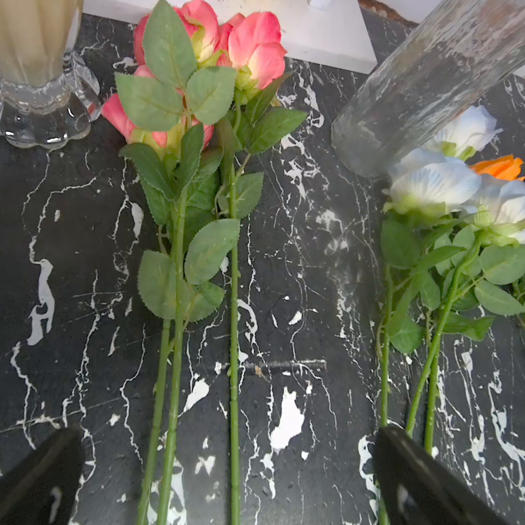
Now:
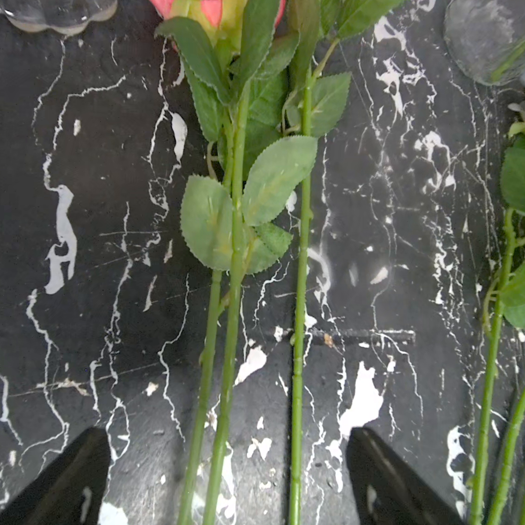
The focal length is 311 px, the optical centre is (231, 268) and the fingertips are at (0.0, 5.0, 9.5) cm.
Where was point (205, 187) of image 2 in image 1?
[156, 259]
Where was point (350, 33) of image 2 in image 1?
[259, 149]
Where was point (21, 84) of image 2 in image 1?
[14, 185]
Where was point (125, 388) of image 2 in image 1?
[92, 420]
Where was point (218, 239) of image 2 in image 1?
[167, 296]
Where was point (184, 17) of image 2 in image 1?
[139, 142]
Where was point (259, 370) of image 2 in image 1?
[203, 399]
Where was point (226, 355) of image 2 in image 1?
[173, 387]
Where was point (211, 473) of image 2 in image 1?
[162, 487]
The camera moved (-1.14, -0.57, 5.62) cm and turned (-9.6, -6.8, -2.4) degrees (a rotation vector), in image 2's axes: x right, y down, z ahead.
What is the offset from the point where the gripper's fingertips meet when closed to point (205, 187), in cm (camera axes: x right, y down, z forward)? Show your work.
Match in image 1: (156, 259)
Lens distortion: small, but non-square pixels can throw off triangulation
Depth ≈ 14.2 cm
Right of the camera ≈ -1.2 cm
Down from the camera ≈ -3.5 cm
Offset = (right, down, depth) - fingertips = (-1.2, -3.5, 14.2) - (0.0, 5.0, 9.5) = (-1.2, -8.5, 4.7) cm
Is that point where the fingertips would close? no
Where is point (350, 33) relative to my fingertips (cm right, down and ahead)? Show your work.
Match in image 1: (259, 149)
Lens distortion: small
Corrected for the turn = (259, 149) rotated by (9.6, 6.8, 2.4) degrees = (308, 84)
Disparity in y = 84 - 33 = 51 px
Pixels from centre = 84 - 268 = -184 px
Depth = (focal length * move down - pixels from centre * move ahead) / disparity = (311 * (-0.57) - (-184) * 5.62) / 51 = (-177.27 - (-1034.08)) / 51 = 856.81 / 51 = 16.8 cm
Right of the camera ≈ 6.4 cm
Down from the camera ≈ -12.0 cm
Offset = (right, down, depth) - fingertips = (6.4, -12.0, 16.8) - (0.0, 5.0, 9.5) = (6.4, -17.0, 7.3) cm
Is that point where the fingertips would close? no
